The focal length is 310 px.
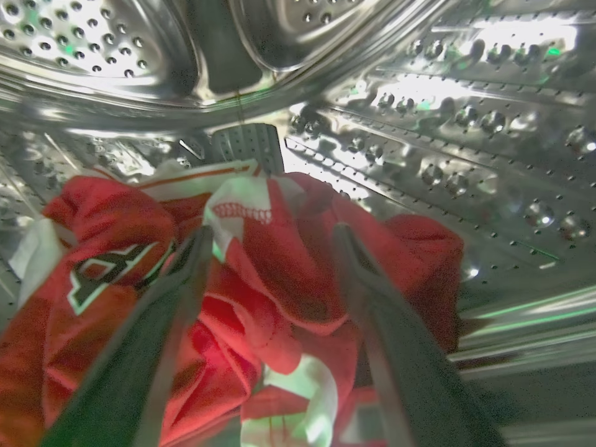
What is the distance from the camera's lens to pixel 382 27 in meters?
0.28

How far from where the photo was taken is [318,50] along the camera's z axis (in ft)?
0.95

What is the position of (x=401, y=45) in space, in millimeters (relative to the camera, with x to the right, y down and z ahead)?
(95, -163, 280)

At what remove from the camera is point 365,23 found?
0.903ft

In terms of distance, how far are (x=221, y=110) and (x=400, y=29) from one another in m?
0.19

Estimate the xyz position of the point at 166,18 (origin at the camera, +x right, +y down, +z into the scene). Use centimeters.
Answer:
(-11.0, -17.3, 24.2)

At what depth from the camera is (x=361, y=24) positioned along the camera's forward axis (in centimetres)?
27.6

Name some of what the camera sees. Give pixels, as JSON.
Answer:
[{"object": "drum", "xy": [473, 156]}]

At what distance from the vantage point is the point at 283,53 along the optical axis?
11.37 inches

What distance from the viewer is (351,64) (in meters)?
0.30

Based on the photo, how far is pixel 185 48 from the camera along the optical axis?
26.7 cm

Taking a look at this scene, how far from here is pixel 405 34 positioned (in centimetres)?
27.5
